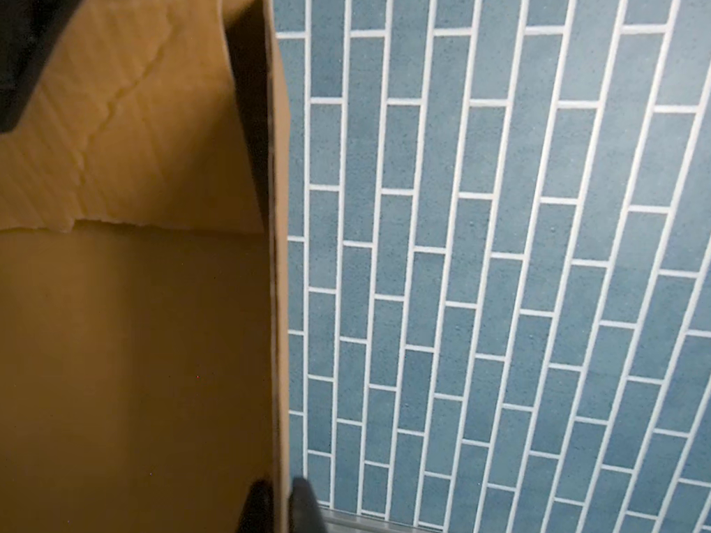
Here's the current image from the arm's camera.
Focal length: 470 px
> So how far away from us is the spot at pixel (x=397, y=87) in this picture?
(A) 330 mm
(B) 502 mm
(B)
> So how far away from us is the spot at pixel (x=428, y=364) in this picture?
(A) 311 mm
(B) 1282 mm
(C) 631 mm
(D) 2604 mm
(C)
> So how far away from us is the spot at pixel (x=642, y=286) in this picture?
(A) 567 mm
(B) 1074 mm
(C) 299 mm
(A)
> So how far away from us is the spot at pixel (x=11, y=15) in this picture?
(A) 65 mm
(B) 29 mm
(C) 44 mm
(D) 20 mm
(A)
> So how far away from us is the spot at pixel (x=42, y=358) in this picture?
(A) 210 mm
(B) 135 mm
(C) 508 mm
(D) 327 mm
(B)
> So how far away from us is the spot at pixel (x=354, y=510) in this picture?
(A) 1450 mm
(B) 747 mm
(B)
